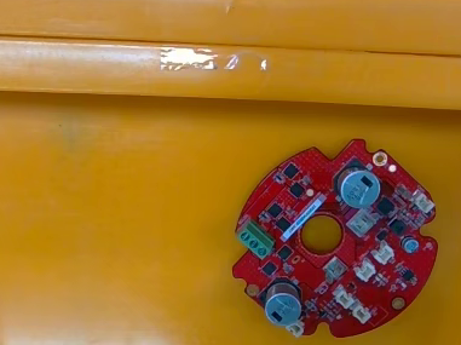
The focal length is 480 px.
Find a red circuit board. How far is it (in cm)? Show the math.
Position in the image: (393, 287)
Edge pixels: (259, 185), (418, 294)
Apparent size = √((418 − 259)² + (294 − 185)²) = 193 px
Actual size ≈ 9.0 cm
Distance from the camera = focal length × actual size / apparent size = 480 × 9.0 / 193 = 22.4 cm
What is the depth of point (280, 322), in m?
0.214
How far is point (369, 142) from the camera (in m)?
0.212
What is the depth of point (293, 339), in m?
0.249
